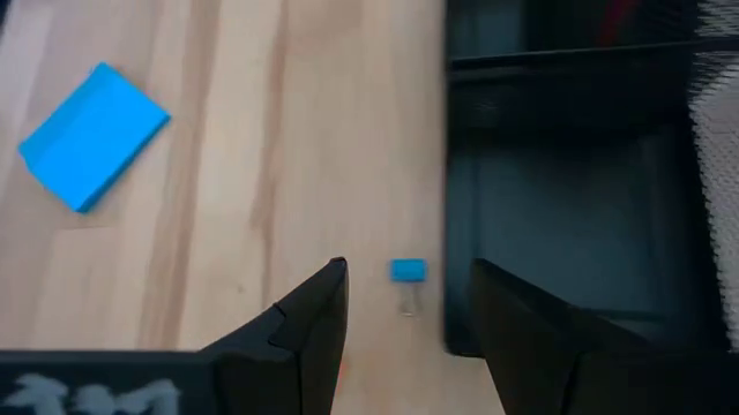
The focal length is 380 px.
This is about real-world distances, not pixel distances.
Input: What's the straight distance from point (206, 229) over to point (238, 183)?
Output: 30 millimetres.
Input: From this vantage point, how far off is the organizer wall at pixel (577, 173)?
Output: 169 millimetres.
Input: How far away does point (238, 183) sit from the point where this was shot?
Output: 206 millimetres.
Input: What's farther from the viewpoint: point (330, 329) or point (68, 283)?
Output: Point (68, 283).
Input: In this image, is point (296, 194) over 120 millimetres away from the camera? Return a boolean.
Output: True
Input: Estimate the camera's range to point (495, 375).
Output: 88 millimetres.
